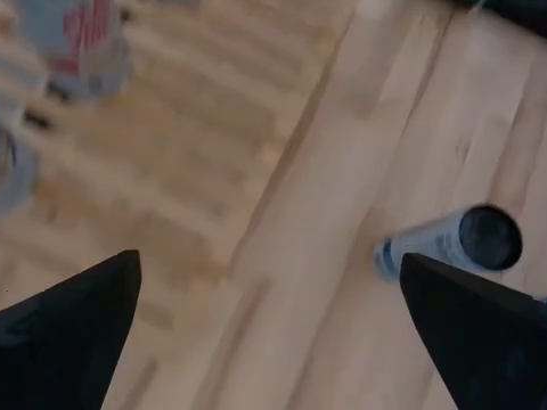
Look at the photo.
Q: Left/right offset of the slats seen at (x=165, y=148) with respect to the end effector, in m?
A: Left: 0.070 m
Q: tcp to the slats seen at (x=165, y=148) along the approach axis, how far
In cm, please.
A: Around 16.8 cm
